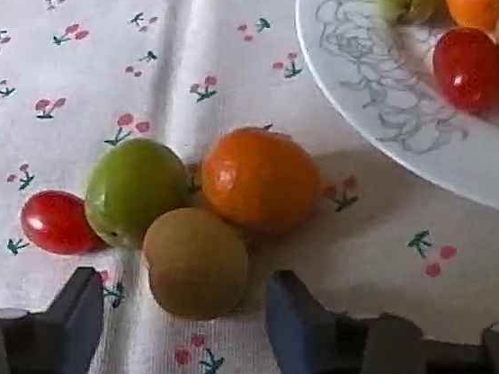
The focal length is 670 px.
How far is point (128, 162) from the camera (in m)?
0.19
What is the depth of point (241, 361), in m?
0.17
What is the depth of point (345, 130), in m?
0.21
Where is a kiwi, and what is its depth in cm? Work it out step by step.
Pixel: (196, 262)
Edge pixels: (181, 209), (211, 318)
Apparent size = √((211 - 181)² + (318 - 209)²) = 113 px
Physical size ≈ 2.9 cm
Distance from the camera = focal length × physical size / apparent size = 670 × 2.9 / 113 = 17.2 cm
